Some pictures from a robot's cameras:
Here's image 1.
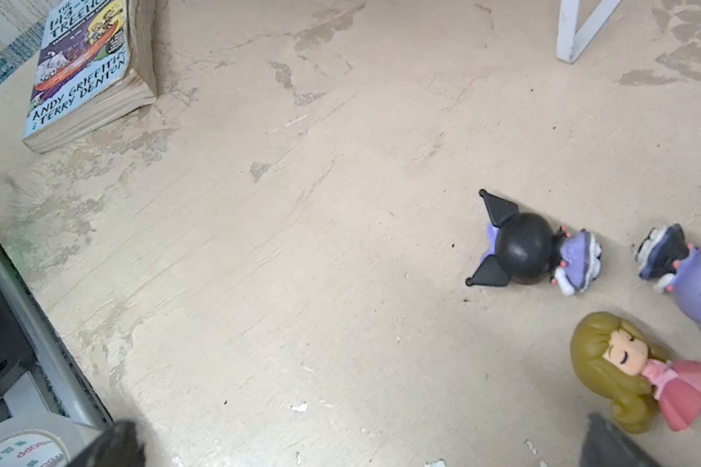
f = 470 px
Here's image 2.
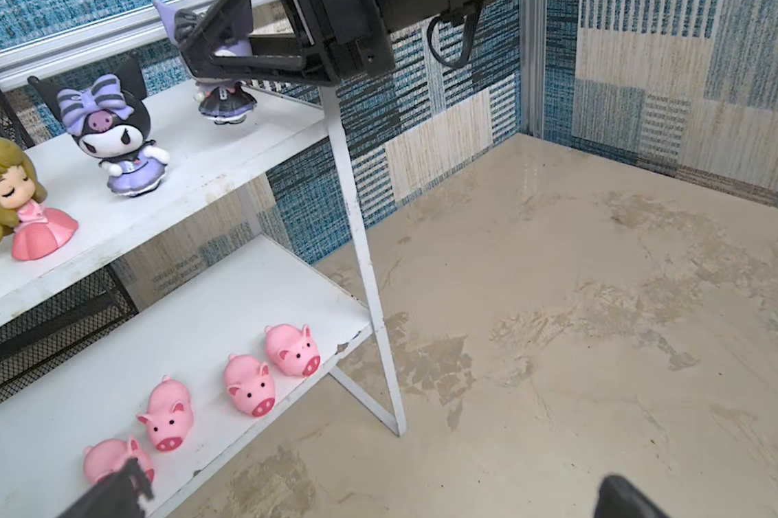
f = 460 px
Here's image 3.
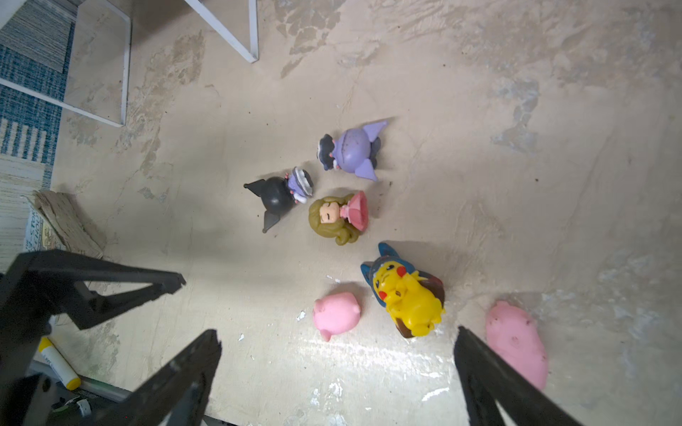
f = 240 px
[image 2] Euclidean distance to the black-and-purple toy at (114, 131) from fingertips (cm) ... 21.1
